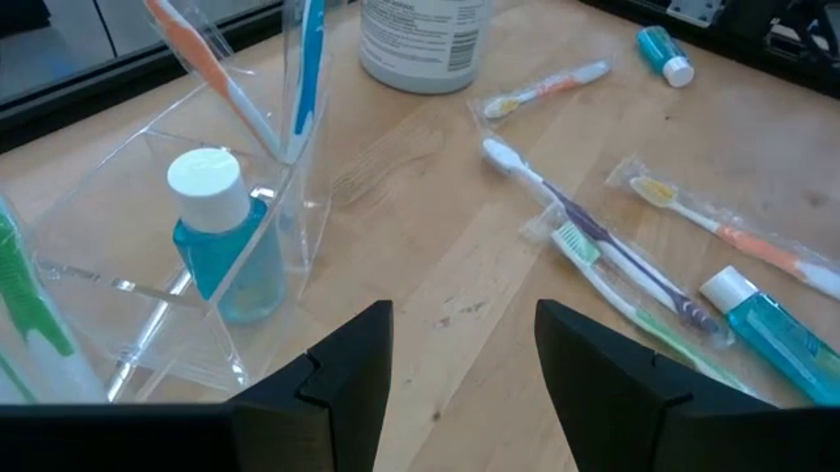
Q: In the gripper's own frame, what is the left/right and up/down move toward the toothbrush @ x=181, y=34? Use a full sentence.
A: It's 10.8cm to the left and 7.5cm up in the gripper's frame.
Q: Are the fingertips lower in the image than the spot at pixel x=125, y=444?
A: No.
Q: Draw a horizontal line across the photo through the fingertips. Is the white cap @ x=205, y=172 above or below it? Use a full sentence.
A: The white cap @ x=205, y=172 appears above the fingertips in the photo.
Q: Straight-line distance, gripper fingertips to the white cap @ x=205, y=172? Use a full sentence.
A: From the fingertips, the distance to the white cap @ x=205, y=172 comes to 10.1cm.
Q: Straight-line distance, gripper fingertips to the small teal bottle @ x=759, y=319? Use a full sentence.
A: From the fingertips, the distance to the small teal bottle @ x=759, y=319 comes to 21.4cm.
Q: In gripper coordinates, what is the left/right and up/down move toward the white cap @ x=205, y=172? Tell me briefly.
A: Move the gripper 8.5cm to the left and 2.8cm up.
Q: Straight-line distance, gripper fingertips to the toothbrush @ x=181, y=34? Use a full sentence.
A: From the fingertips, the distance to the toothbrush @ x=181, y=34 comes to 16.0cm.
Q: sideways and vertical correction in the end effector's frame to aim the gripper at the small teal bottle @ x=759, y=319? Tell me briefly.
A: The gripper should go 17.4cm to the right and 6.5cm down.
